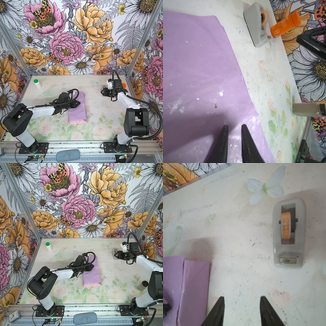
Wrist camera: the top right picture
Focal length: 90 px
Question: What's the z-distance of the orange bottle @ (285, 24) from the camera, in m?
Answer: roughly 0.382 m

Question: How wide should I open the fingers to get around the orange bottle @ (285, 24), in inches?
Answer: roughly 2.0 in

